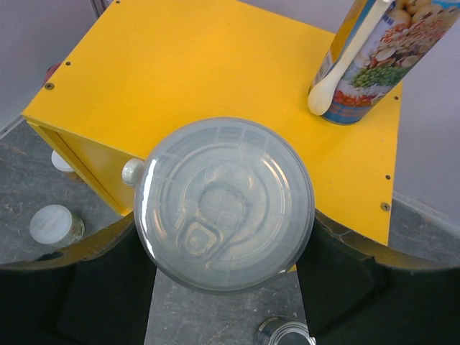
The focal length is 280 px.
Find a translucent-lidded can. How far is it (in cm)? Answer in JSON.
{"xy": [224, 204], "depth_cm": 10.3}
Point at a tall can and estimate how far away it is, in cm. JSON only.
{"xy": [412, 25], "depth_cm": 17.9}
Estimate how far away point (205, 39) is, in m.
0.311
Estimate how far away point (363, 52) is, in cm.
20.7
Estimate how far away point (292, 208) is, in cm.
10.4
